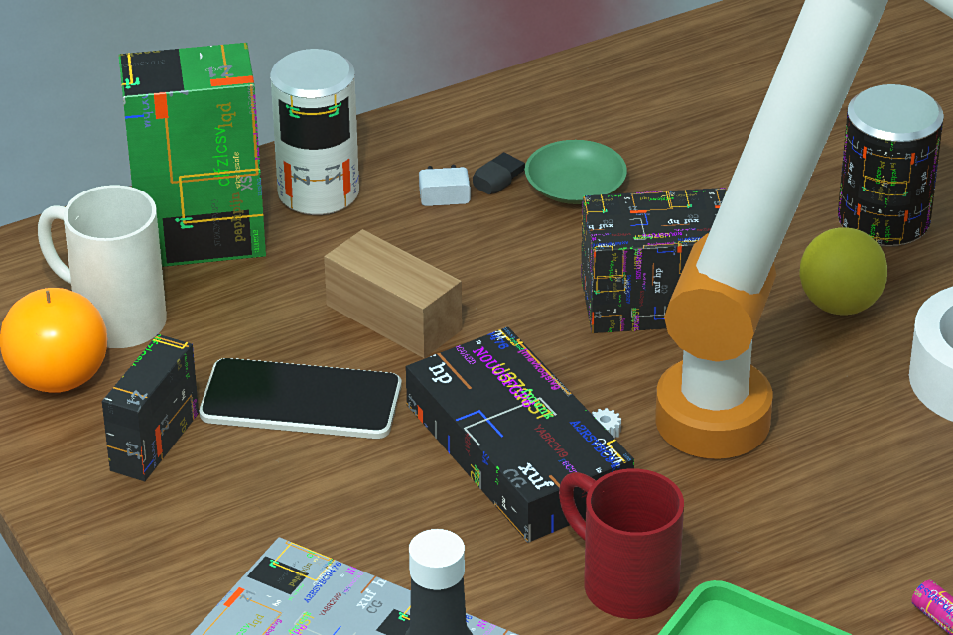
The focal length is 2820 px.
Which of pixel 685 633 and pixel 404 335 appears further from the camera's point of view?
pixel 404 335

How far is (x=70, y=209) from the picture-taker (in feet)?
6.917

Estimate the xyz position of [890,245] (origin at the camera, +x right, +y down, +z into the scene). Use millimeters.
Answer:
(327, -57, 2225)

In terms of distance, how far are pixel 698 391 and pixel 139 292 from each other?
16.82 inches

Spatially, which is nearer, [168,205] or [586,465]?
[586,465]

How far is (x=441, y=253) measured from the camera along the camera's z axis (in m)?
2.227

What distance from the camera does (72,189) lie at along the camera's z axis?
355.1 centimetres

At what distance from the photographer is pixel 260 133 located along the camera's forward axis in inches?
143.37

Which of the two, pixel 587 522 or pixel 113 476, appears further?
pixel 113 476

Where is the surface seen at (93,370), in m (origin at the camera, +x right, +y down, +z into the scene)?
(-0.282, 0.039, 2.080)

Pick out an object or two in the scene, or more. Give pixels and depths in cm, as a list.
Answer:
- box [512,428]: 200.6 cm
- plug [444,186]: 226.3 cm

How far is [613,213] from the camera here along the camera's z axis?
6.996ft

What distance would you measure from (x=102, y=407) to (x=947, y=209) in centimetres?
71.5

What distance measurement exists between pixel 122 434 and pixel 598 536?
1.175ft

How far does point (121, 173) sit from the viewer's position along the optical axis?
11.733 ft

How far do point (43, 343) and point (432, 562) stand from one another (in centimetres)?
60.9

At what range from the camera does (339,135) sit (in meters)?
2.219

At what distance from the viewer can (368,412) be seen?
206.8cm
